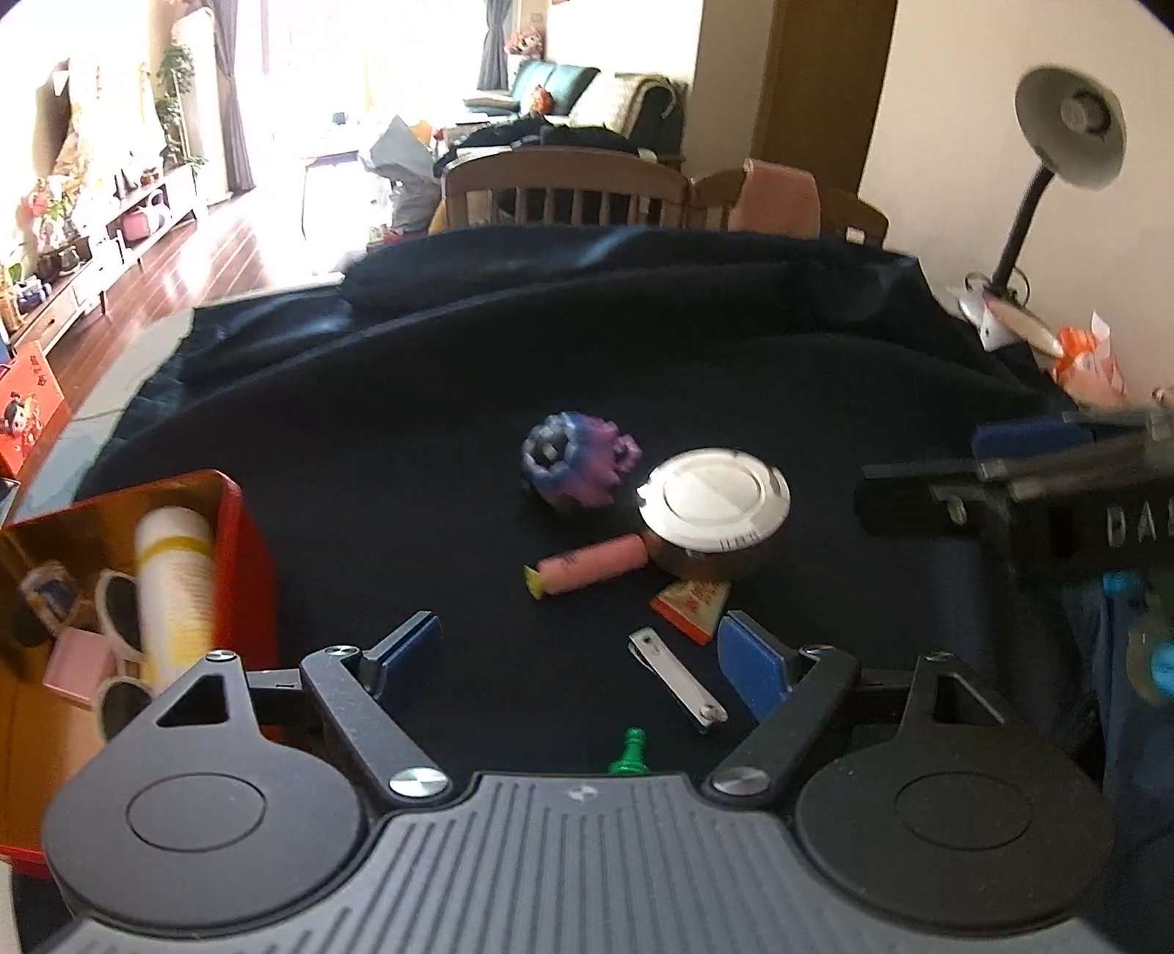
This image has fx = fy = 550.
Operator: Estimate, in the real 3D scene, the distance from the black cloth @ (661, 368) to the pink tube @ (591, 566). Give it in centimeters. Round it.
Robot: ~19 cm.
Operator: From the silver lid @ (716, 511), how far is the purple-blue knobbly toy @ (577, 467), in centimeters? Round it.
Robot: ~7 cm.
Operator: Give me the direct distance from the orange-white packet @ (694, 606) to the green pawn @ (629, 756). Give it in centimeters. Round it.
Robot: ~8 cm.
Operator: The purple-blue knobbly toy width, in centimeters? Round it.
Robot: ~5 cm.
Operator: Could you figure out which of the black cloth and the purple-blue knobbly toy is farther away?
Robot: The black cloth.
